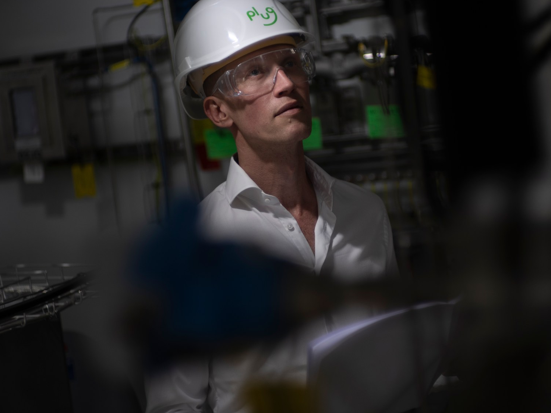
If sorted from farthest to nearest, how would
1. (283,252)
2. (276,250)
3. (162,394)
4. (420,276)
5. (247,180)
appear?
(247,180), (162,394), (283,252), (276,250), (420,276)

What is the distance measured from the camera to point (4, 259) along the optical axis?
2941mm

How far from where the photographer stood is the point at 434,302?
0.43 metres

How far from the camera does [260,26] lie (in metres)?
1.09

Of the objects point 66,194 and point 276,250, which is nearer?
point 276,250

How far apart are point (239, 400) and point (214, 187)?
2203 millimetres

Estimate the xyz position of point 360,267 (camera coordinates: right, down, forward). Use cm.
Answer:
(16, 11, 109)

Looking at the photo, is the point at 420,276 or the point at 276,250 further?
the point at 276,250

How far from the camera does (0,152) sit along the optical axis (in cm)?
273

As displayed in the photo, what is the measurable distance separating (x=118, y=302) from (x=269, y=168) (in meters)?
0.81

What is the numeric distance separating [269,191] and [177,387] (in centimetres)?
45

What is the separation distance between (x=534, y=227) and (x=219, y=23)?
911mm

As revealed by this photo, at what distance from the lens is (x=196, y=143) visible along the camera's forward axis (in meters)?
2.57

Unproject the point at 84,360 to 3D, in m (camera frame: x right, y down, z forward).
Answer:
(-0.60, 0.48, 1.84)

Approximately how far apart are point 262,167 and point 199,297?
820 millimetres

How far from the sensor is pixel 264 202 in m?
1.09

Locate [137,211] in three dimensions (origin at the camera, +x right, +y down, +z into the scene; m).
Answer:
(-0.64, 0.02, 2.68)

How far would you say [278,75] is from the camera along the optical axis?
110 centimetres

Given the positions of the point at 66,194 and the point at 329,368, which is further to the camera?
the point at 66,194

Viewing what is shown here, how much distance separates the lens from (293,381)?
42 centimetres

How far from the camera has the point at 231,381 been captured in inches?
25.7

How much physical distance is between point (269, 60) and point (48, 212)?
2.17 metres

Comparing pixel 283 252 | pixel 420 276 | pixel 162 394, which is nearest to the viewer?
pixel 420 276
